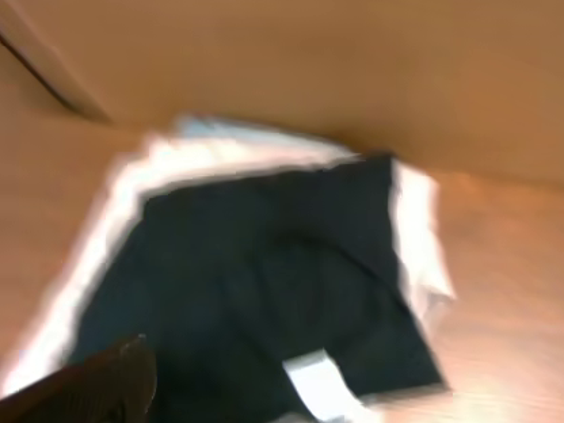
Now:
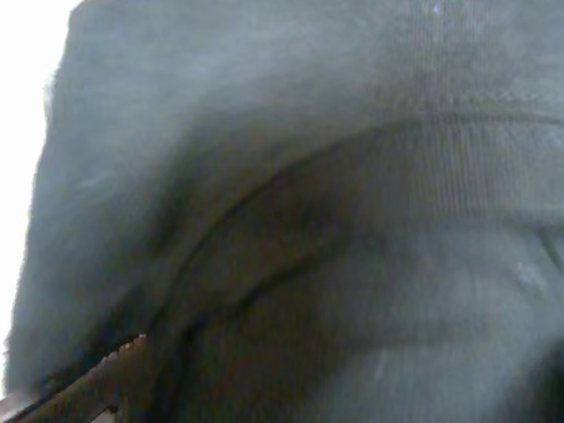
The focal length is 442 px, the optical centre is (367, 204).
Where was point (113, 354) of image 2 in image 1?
on the gripper
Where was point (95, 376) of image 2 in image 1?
on the gripper
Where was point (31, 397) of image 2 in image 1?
on the gripper
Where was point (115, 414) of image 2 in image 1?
on the gripper
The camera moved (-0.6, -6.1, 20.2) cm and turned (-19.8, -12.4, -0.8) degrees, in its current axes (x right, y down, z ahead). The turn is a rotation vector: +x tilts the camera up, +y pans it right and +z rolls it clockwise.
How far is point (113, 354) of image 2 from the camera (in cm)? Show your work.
Match in image 1: it moves with the camera, so can't triangulate
Estimated depth ≈ 8.2 cm
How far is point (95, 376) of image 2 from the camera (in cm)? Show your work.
Match in image 1: it moves with the camera, so can't triangulate
Estimated depth ≈ 7.6 cm
